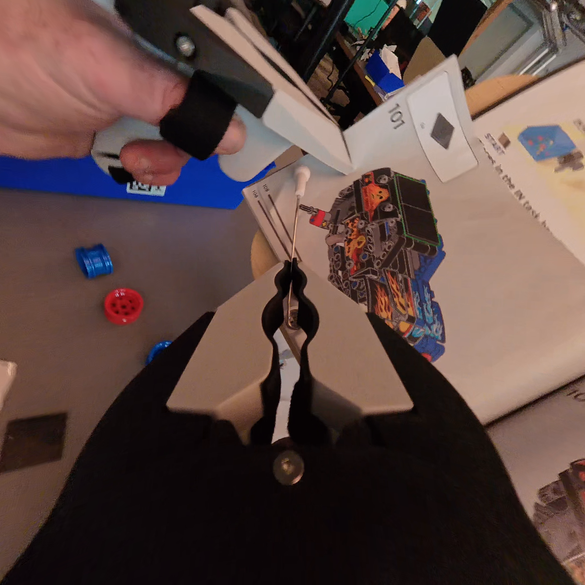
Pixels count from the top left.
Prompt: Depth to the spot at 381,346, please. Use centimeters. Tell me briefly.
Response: The z-distance from the camera to the spot at 381,346 is 8.1 centimeters.

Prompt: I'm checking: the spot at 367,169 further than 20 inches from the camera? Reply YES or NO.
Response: NO.

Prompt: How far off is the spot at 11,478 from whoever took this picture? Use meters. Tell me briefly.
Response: The z-distance from the camera to the spot at 11,478 is 0.179 meters.

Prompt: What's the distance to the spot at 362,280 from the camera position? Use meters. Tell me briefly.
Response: The camera is separated from the spot at 362,280 by 0.147 meters.

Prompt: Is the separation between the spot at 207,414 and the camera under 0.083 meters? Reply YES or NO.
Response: YES.

